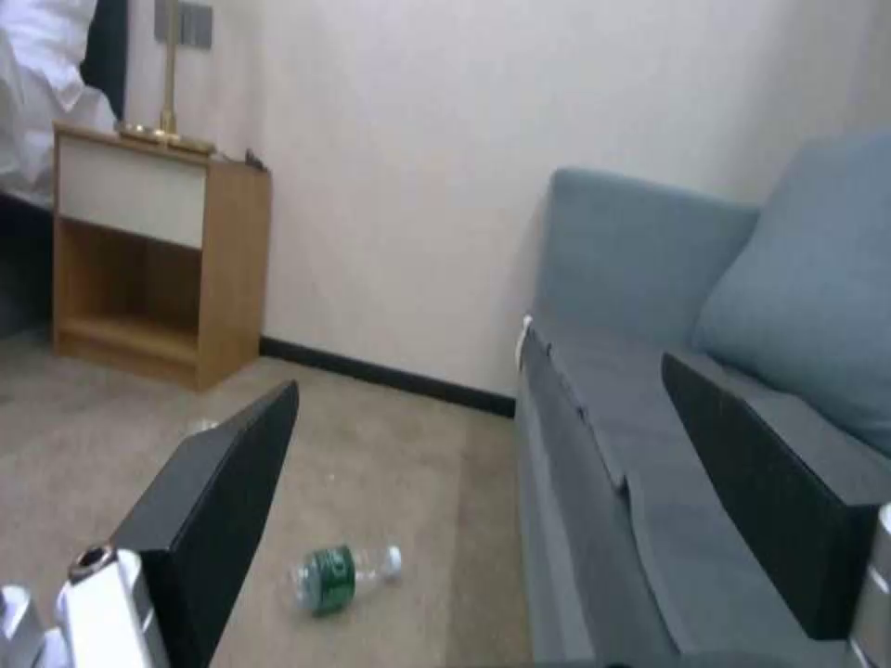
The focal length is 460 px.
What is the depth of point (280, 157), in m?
1.383
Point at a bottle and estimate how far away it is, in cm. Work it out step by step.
Pixel: (332, 576)
Opposite edges: (294, 590), (401, 557)
Apparent span = √((401 - 294)² + (590 - 557)²) = 112 px
Physical span ≈ 16.7 cm
Distance = focal length · physical span / apparent span = 460 · 16.7 / 112 = 68.6 cm
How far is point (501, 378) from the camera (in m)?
1.418
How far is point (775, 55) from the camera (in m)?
1.225
